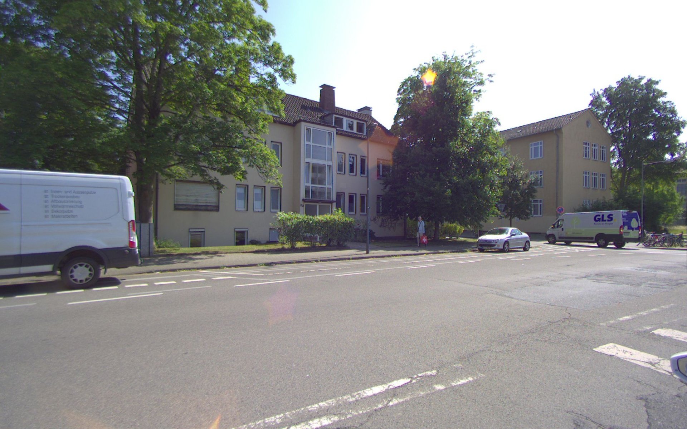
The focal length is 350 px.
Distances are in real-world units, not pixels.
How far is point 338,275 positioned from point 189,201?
13340 millimetres

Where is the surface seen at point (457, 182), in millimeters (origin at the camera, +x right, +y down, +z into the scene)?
(7086, -2138, 22323)

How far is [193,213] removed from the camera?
19.5m

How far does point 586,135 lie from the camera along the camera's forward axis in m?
45.4

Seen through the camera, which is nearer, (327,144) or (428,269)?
(428,269)

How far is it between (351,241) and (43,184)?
1502cm

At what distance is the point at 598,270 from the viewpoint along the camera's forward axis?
439 inches

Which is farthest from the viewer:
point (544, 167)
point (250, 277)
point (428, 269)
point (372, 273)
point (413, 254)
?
point (544, 167)

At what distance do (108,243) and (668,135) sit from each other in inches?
2330

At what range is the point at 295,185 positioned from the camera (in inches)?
902

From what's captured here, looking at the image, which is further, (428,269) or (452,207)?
(452,207)

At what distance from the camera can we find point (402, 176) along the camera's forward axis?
25.8 metres

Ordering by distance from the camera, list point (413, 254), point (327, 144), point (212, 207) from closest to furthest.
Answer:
point (413, 254), point (212, 207), point (327, 144)

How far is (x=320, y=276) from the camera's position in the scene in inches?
360

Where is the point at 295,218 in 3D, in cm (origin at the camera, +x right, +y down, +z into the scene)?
(-233, 6, 1629)

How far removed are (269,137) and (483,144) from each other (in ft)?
50.6

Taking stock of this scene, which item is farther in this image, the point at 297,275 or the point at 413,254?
the point at 413,254

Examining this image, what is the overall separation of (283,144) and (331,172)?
3.68 meters

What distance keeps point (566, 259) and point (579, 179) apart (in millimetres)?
37264

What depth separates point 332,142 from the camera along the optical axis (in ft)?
79.5

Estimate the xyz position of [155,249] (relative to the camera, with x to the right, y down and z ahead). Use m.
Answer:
(-7.64, 1.25, 14.10)

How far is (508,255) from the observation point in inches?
622

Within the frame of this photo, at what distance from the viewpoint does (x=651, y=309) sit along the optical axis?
238 inches
